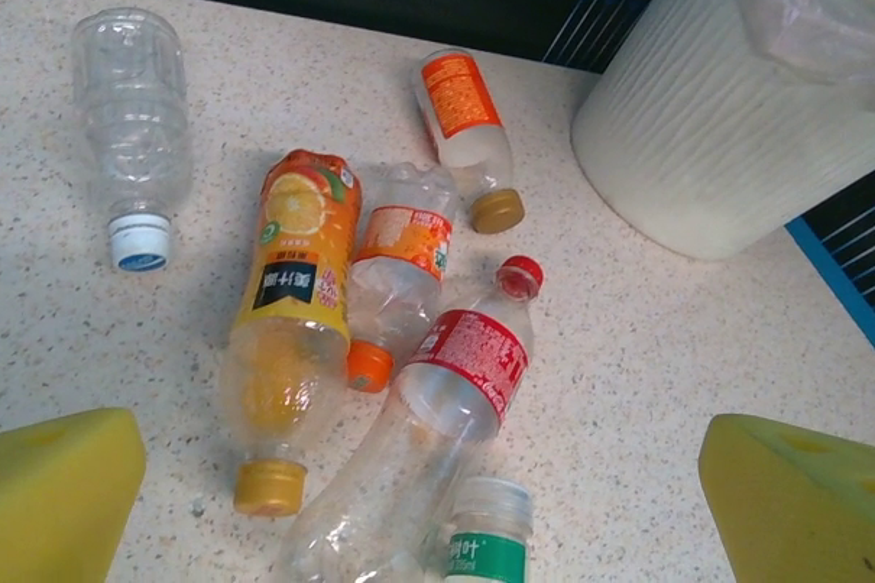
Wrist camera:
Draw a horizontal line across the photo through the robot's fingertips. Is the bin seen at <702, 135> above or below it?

Above.

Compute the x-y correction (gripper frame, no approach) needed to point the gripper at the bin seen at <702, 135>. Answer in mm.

Right by 220 millimeters / down by 57 millimeters.

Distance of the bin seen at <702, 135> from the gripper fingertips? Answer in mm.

Approx. 429 millimeters.

